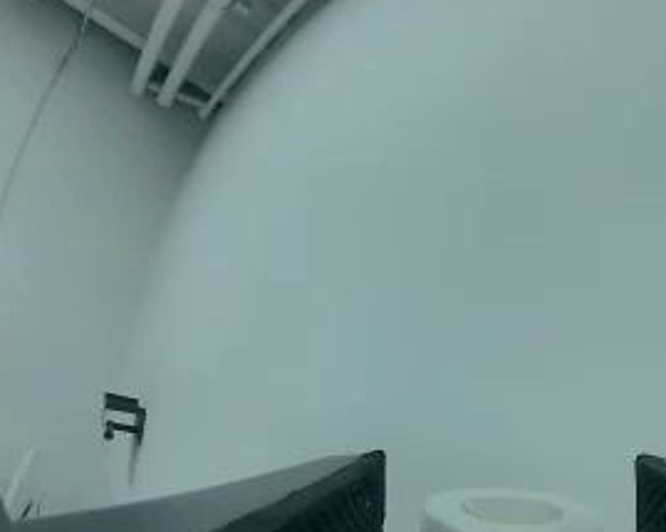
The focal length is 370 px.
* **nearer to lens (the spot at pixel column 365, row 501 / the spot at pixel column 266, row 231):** the spot at pixel column 365, row 501
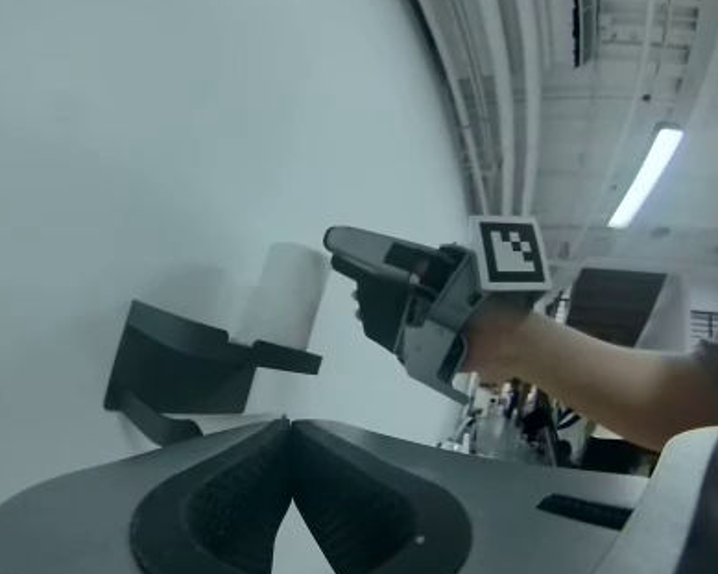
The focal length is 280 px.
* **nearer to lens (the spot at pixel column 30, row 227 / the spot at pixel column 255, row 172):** the spot at pixel column 30, row 227
